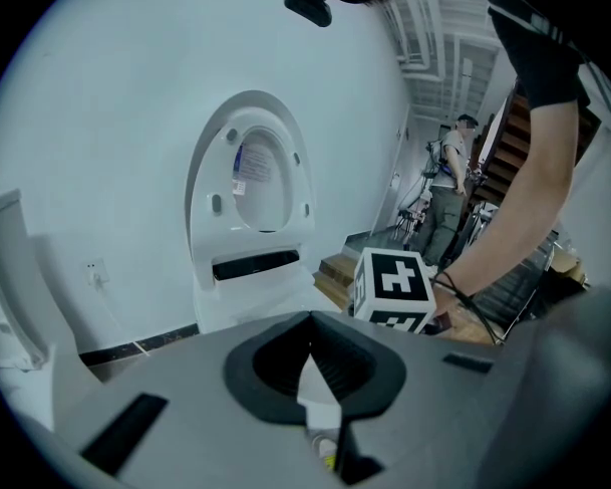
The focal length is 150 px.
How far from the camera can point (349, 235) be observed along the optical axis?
155.7cm

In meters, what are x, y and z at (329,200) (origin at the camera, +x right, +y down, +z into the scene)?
(0.166, -0.306, 1.010)

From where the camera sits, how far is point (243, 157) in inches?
15.69

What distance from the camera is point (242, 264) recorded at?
412 mm

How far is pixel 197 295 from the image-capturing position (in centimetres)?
33.7

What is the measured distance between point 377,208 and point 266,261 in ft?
6.441

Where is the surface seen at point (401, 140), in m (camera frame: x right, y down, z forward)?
(1.399, -1.528, 1.702)

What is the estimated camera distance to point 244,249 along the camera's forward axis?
38.7cm

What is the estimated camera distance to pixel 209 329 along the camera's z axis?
31.1cm

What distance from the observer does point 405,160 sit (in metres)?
2.238

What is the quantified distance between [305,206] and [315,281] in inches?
31.81

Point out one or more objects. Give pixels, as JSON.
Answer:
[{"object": "person", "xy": [449, 185]}]

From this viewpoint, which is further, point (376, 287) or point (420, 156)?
point (420, 156)

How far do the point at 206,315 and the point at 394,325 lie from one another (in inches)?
15.78

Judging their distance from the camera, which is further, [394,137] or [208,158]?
[394,137]

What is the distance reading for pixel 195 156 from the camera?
0.832ft

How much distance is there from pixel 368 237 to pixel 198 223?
2180mm

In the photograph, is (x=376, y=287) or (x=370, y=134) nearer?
(x=376, y=287)
